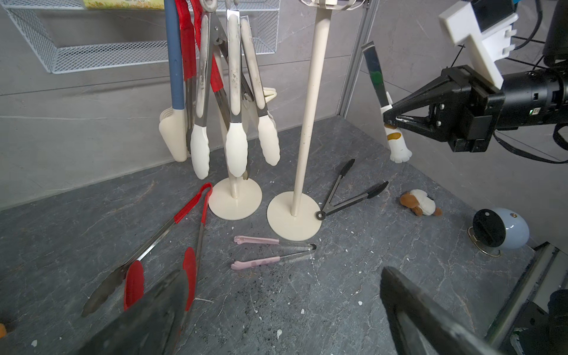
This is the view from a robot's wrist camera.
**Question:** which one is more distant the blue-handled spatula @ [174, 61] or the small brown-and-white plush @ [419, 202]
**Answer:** small brown-and-white plush

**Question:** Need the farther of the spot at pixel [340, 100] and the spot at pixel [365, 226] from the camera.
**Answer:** spot at pixel [340, 100]

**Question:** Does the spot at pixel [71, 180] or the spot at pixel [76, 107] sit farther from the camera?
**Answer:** spot at pixel [71, 180]

